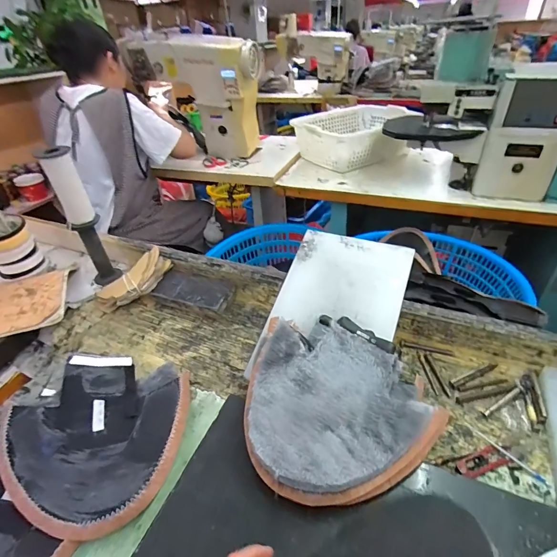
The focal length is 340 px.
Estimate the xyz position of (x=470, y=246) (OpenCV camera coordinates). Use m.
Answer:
(0.576, -0.097, 1.011)

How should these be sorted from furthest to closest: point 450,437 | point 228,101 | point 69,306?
point 228,101
point 69,306
point 450,437

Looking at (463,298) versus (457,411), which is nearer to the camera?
(457,411)

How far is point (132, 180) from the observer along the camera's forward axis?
46.91 inches

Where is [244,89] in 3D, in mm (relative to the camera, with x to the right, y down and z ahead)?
(-124, -687, 1228)

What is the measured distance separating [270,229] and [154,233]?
0.463 metres

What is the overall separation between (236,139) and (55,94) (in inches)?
24.41

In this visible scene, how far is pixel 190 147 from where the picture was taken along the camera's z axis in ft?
4.082

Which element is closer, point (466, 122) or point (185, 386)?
point (185, 386)

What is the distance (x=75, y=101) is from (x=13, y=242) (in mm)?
585

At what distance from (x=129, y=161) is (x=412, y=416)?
1158 mm

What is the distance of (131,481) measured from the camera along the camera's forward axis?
15.51 inches

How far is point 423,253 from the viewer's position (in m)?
1.064

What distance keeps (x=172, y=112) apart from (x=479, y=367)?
1.446 metres

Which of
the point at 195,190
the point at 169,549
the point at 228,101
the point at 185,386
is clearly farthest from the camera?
the point at 195,190

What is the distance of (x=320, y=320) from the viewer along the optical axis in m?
0.514

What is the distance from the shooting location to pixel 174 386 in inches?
20.48

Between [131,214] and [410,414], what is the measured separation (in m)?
1.159

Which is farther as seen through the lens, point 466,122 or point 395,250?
point 466,122

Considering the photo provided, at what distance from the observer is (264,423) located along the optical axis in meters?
0.401

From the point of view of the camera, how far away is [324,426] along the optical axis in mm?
398

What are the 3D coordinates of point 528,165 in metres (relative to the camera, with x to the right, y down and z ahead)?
(0.715, -0.323, 0.966)

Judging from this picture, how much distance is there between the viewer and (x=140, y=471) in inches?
15.85
